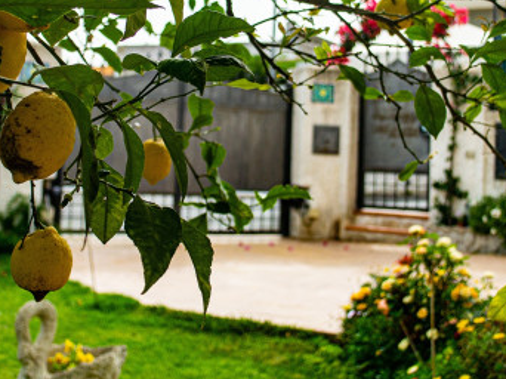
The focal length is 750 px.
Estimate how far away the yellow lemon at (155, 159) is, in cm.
116.9
